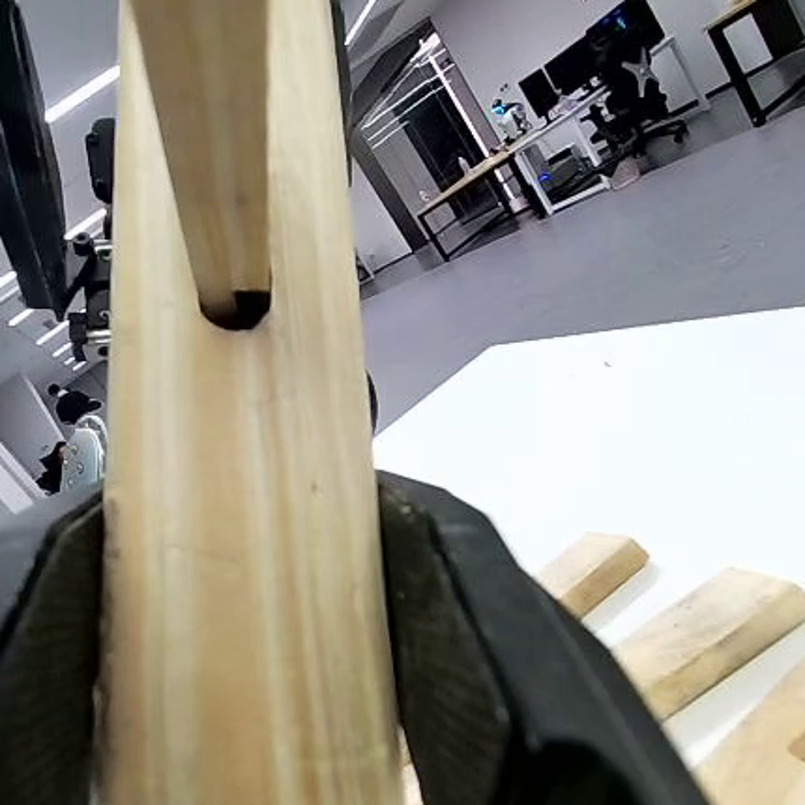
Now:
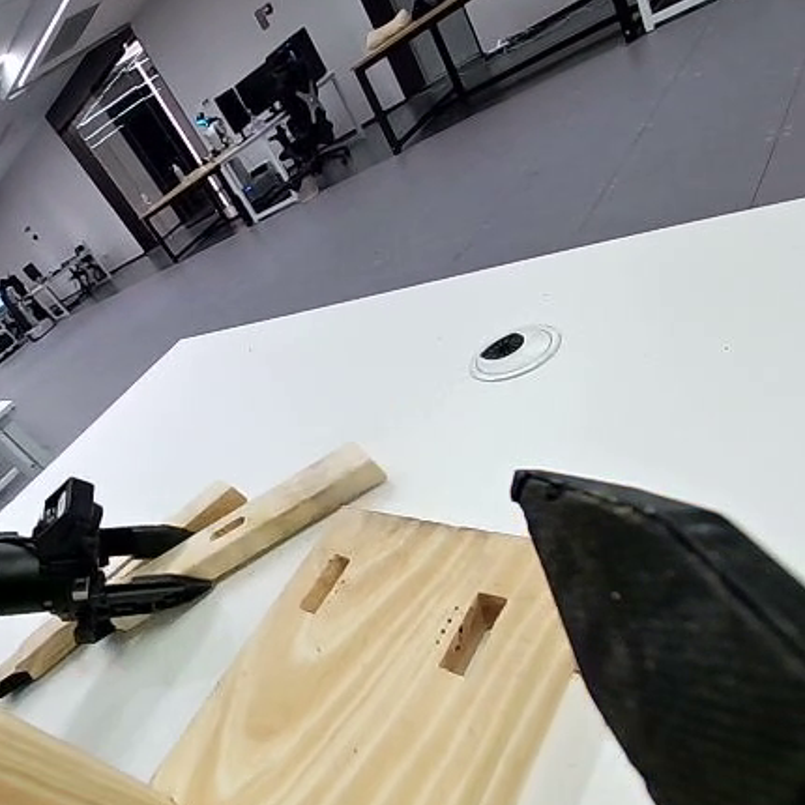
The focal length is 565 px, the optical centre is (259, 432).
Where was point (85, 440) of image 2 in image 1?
[378, 446]
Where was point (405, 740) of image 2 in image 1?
out of view
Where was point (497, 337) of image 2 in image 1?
out of view
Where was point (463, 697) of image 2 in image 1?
out of view
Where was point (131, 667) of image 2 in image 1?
hidden
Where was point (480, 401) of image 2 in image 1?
out of view
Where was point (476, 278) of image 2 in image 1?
out of view
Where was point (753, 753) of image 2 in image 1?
on the gripper
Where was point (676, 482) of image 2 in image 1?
out of view
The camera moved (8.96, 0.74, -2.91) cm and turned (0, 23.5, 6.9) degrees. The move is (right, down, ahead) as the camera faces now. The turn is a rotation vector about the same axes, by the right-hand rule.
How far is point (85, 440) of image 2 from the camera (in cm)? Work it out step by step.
Match in image 1: (378, 446)
Lens distortion: small
Without the rotation = (378, 446) rotated by (0, -23.5, -6.9) degrees = (144, 446)
Shift in x = 144 − 85 = 59 px
Pixels from centre = 144 − 259 = -115 px
Depth = (focal length × move right − pixels from centre × move ahead) / shift = (565 × 8.96 − (-115) × (-2.91)) / 59 = (5062.4 − 334.65) / 59 = 4727.75 / 59 = 80.1 cm
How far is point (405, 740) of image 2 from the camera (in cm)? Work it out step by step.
Match in image 1: out of view, so can't triangulate
Depth ≈ 20.6 cm
